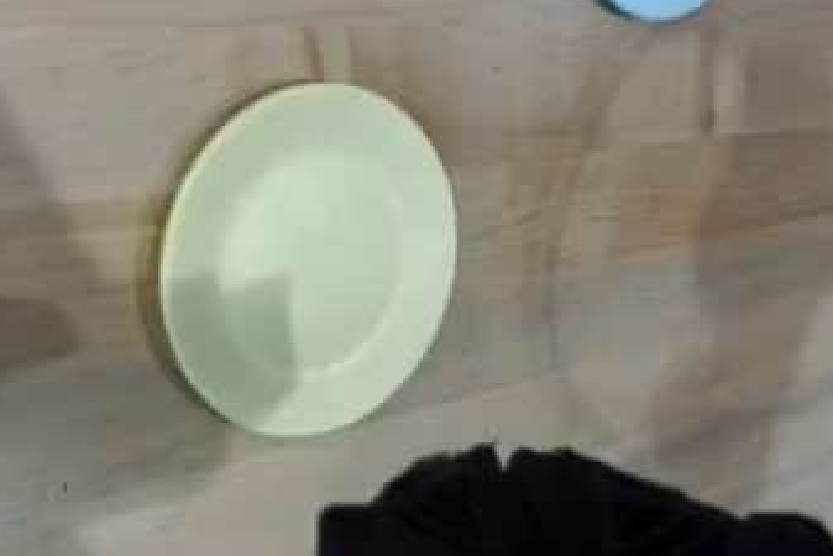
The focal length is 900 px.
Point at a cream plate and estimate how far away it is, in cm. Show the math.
Location: (312, 255)
Endpoints: (306, 82), (306, 436)
Span in pixels = 436 − 82 = 354 px
Actual span ≈ 11.6 cm
Distance = focal length × actual span ÷ span in pixels = 900 × 11.6 ÷ 354 = 29.5 cm
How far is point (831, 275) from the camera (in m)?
0.487
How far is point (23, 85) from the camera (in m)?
0.238
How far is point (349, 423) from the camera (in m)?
0.332
